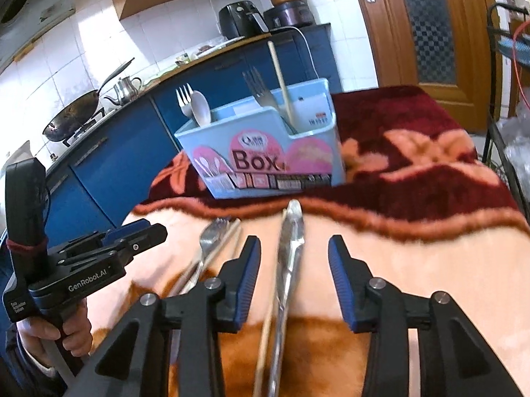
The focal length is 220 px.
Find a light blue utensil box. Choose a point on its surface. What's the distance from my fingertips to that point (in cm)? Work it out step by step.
Where the fingertips would meet: at (294, 246), depth ≈ 12.9 cm
Light blue utensil box: at (246, 154), depth ≈ 23.9 cm
Forward = object depth - fingertip depth = 23.9 - 12.9 = 11.0 cm
Right of the fingertips ≈ -5.1 cm
Down from the fingertips ≈ -6.9 cm
Total distance = sqrt(forward^2 + right^2 + down^2) = sqrt(11.0^2 + (-5.1)^2 + (-6.9)^2) = 14.0 cm
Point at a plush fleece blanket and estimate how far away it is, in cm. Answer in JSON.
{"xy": [431, 220], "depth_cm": 16.9}
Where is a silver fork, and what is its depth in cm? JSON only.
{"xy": [183, 93], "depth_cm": 28.4}
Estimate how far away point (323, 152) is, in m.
0.227
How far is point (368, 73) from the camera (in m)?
1.355
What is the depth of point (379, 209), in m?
0.199
